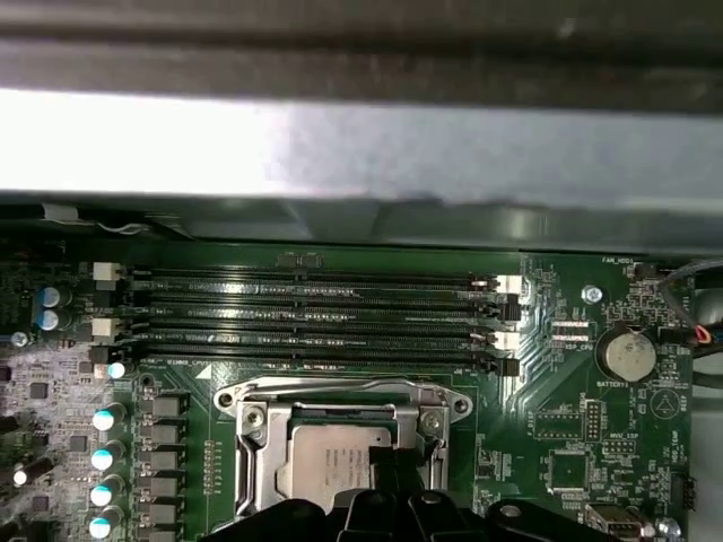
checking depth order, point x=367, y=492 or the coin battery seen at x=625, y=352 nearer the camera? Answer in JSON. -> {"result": "point x=367, y=492"}
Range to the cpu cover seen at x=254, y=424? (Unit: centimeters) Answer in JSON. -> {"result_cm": 17}
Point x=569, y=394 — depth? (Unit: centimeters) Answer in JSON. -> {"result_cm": 18}
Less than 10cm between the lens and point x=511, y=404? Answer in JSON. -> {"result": false}
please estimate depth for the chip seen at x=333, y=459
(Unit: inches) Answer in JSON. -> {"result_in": 7}
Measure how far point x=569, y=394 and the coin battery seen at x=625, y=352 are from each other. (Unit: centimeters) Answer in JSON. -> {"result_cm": 3}
